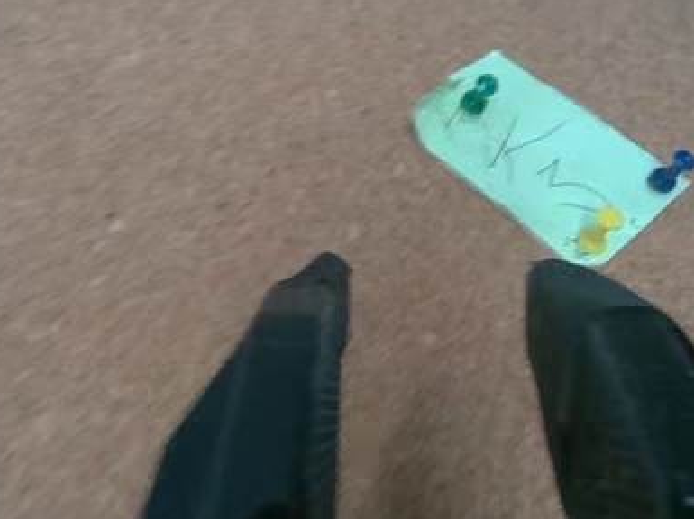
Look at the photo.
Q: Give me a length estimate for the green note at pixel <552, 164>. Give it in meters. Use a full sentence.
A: The real-world length of the green note at pixel <552, 164> comes to approximately 0.072m.
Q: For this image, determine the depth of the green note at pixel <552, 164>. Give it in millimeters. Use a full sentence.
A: The camera is separated from the green note at pixel <552, 164> by 205mm.
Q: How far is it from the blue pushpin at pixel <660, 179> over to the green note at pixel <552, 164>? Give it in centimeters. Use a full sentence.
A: The green note at pixel <552, 164> lies at a distance from the blue pushpin at pixel <660, 179> of about 3.0cm.
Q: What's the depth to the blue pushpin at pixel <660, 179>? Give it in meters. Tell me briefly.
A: The depth of the blue pushpin at pixel <660, 179> is 0.200m.
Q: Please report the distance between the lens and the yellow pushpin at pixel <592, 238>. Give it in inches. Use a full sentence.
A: The range from the camera to the yellow pushpin at pixel <592, 238> is 7.4in.
